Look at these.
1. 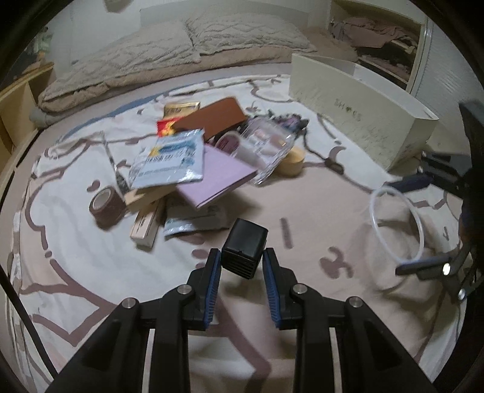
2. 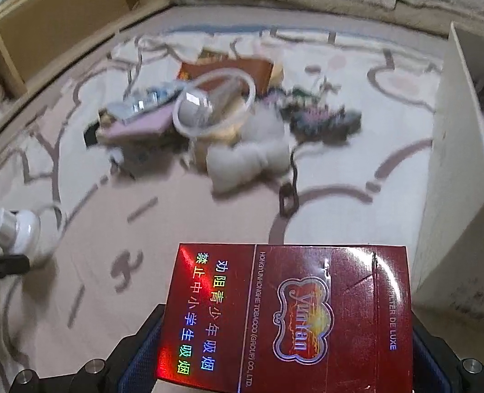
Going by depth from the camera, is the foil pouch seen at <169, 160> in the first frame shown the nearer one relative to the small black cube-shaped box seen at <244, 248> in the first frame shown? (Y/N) N
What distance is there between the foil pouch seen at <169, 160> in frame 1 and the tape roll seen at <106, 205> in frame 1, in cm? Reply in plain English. Straight-line distance, the foil pouch seen at <169, 160> in frame 1 to the tape roll seen at <106, 205> in frame 1: 8.9 centimeters.
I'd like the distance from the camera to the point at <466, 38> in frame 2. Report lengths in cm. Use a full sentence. From the lens, the point at <466, 38> in frame 2 is about 20.2 centimeters away.
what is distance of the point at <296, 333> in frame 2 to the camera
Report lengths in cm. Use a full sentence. The depth of the point at <296, 333> in frame 2 is 7.8 centimeters.
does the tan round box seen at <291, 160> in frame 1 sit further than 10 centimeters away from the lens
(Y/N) Y
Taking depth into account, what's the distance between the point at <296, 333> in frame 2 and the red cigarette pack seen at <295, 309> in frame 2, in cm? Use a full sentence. A string stretched from the point at <296, 333> in frame 2 to the red cigarette pack seen at <295, 309> in frame 2 would measure 0.8 centimeters.
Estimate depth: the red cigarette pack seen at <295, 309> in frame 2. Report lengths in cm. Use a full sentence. Looking through the camera, the red cigarette pack seen at <295, 309> in frame 2 is about 8.3 centimeters away.
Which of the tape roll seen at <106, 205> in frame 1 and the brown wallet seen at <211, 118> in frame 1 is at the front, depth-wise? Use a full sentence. In the comparison between the tape roll seen at <106, 205> in frame 1 and the brown wallet seen at <211, 118> in frame 1, the closer to the camera is the tape roll.
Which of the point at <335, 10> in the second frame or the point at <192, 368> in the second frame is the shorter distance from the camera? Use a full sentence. Checking the point at <335, 10> in the second frame against the point at <192, 368> in the second frame, the one with less depth is the point at <192, 368> in the second frame.
